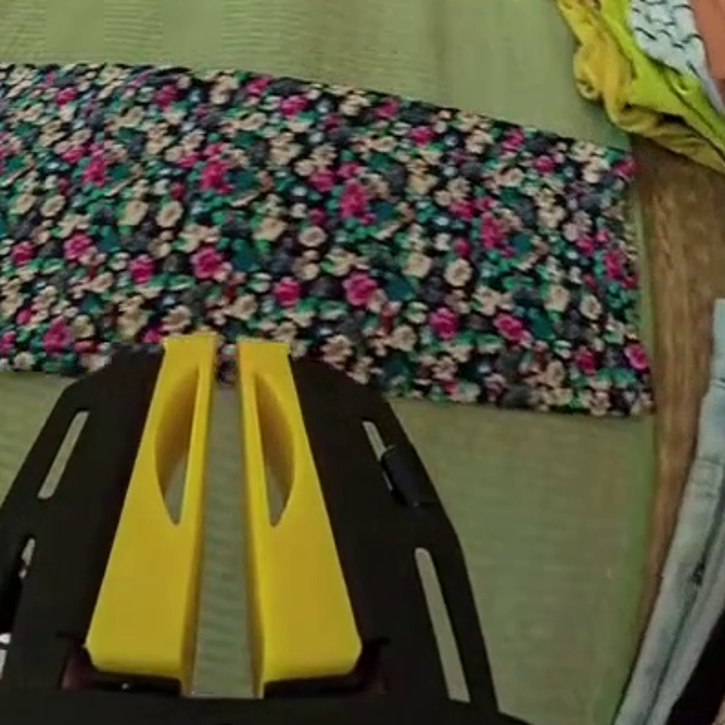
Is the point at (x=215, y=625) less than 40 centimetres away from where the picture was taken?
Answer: yes
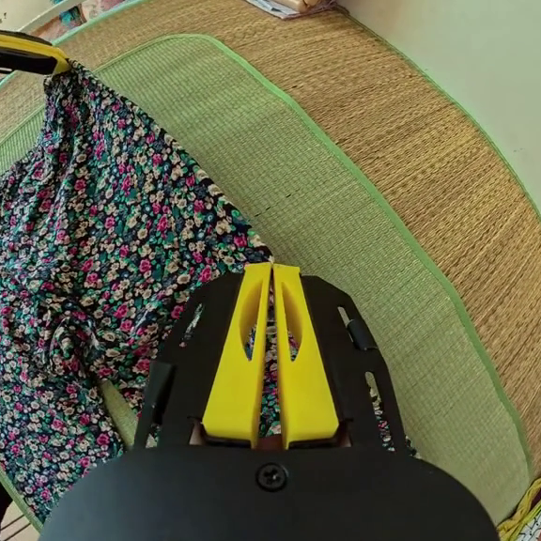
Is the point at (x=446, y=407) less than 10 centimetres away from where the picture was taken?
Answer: no
